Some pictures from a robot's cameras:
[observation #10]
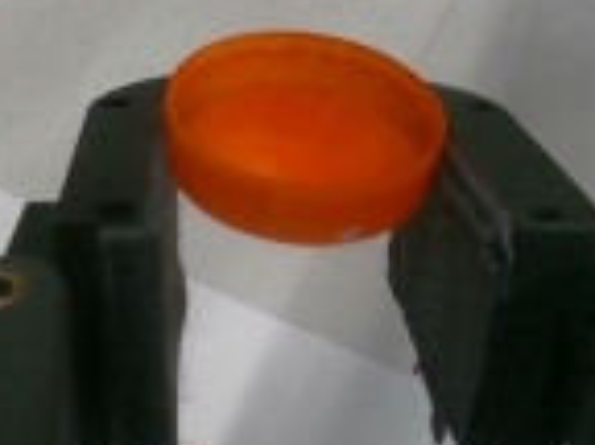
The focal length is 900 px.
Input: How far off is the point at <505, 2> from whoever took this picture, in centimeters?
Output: 22.3 centimetres
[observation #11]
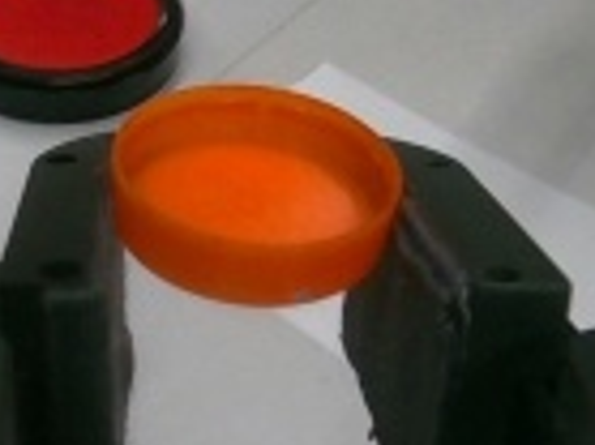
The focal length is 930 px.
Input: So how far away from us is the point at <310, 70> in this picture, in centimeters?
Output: 27.0 centimetres
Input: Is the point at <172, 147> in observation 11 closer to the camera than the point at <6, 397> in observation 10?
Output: No
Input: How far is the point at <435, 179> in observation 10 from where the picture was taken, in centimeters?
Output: 10.0 centimetres
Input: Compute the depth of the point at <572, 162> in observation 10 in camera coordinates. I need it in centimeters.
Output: 19.8 centimetres
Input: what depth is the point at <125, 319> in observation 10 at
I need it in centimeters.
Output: 8.0 centimetres
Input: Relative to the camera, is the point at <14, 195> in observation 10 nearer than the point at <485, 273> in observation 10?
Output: No
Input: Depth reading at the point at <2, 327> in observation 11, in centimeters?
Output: 8.0 centimetres
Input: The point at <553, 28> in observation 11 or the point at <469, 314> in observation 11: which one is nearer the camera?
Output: The point at <469, 314> in observation 11
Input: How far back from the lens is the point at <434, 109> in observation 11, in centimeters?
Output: 26.9 centimetres
